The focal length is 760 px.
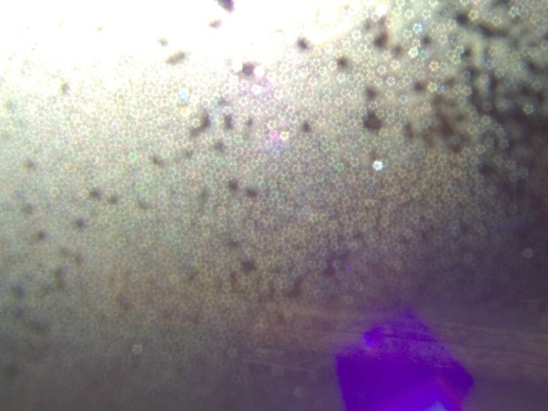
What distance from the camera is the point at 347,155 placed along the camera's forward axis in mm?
11662

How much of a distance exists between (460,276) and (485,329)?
9.85ft

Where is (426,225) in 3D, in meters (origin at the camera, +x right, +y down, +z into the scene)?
(2.24, 0.29, 10.97)

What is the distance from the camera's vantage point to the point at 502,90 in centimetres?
2009

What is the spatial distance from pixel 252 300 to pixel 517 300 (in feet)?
12.0

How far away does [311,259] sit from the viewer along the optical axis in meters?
9.90

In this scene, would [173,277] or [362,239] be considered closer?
[362,239]

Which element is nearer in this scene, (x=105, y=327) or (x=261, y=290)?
(x=105, y=327)

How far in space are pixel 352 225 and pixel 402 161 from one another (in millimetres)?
1654

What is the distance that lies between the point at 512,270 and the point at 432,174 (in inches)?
94.6

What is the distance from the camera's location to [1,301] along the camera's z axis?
1136 cm

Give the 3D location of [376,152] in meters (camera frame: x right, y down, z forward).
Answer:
(1.78, -0.87, 12.88)

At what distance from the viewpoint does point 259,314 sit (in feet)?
31.3

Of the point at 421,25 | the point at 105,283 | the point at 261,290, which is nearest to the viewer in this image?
the point at 261,290

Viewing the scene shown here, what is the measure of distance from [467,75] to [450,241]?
9.04m

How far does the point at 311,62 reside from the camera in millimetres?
18673

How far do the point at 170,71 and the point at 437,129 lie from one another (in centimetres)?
964

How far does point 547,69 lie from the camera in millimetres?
17546

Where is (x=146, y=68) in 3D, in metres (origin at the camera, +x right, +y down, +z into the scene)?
(-3.39, -3.55, 20.52)

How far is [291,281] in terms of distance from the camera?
1125 centimetres

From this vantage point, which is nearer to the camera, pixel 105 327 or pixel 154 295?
pixel 105 327

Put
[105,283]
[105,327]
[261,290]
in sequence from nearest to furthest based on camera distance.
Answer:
[105,327]
[261,290]
[105,283]

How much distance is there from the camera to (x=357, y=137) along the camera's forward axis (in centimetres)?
1213
